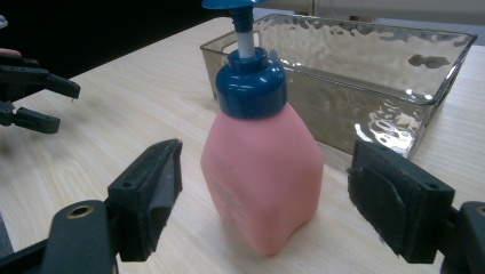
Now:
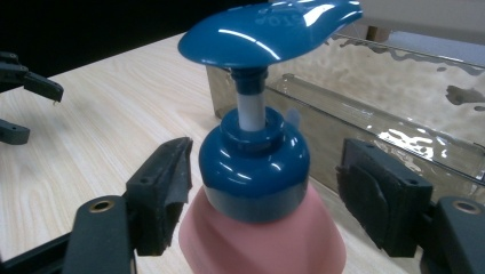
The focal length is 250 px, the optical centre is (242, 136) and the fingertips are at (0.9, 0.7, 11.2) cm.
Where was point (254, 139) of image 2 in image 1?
[251, 60]
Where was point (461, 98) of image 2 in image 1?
[420, 61]
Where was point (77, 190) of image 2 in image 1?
[104, 166]
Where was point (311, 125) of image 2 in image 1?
[296, 88]
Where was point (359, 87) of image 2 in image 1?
[335, 61]
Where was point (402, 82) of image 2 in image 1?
[368, 52]
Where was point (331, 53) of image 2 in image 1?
[309, 35]
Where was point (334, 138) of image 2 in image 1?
[314, 93]
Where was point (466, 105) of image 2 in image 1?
[423, 66]
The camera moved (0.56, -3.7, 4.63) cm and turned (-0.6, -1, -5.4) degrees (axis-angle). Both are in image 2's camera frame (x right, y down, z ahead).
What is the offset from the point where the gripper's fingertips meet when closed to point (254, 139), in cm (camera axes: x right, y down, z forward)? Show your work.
Same point in image 1: (251, 60)
Lens distortion: small
Without the rotation = (251, 60) rotated by (0.6, 1, 5.4) degrees = (263, 58)
Shift in y = 58 - 139 = -81 px
Pixels from centre = 58 - 136 = -78 px
Depth = (focal length * move down - pixels from centre * move ahead) / shift = (250 * (-3.7) - (-78) * 4.63) / (-81) = (-925 - (-361.14)) / (-81) = -563.86 / (-81) = 7.0 cm
Right of the camera = (x - centre x) * depth / focal length = (254 - 242) * 7.0 / 250 = 0.3 cm
Down from the camera = (y - centre y) * depth / focal length = (139 - 136) * 7.0 / 250 = 0.1 cm
From the fingertips = (right, down, depth) - fingertips = (0.3, 0.1, 7.0) - (0.9, 0.7, 11.2) = (-0.6, -0.6, -4.2) cm
Would the fingertips close on that exact spot? no
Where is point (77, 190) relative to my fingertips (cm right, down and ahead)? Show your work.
Same point in image 1: (104, 166)
Lens distortion: small
Without the rotation = (104, 166) rotated by (0.6, 1, 5.4) degrees = (108, 150)
Shift in y = 150 - 190 = -40 px
Pixels from centre = 150 - 136 = 14 px
Depth = (focal length * move down - pixels from centre * move ahead) / shift = (250 * (-3.7) - 14 * 4.63) / (-40) = (-925 - 64.82) / (-40) = -989.82 / (-40) = 24.7 cm
Right of the camera: about -16.5 cm
Down from the camera: about 5.4 cm
From the fingertips = (right, down, depth) - fingertips = (-16.5, 5.4, 24.7) - (0.9, 0.7, 11.2) = (-17.4, 4.7, 13.5) cm
Would the fingertips close on that exact spot? no
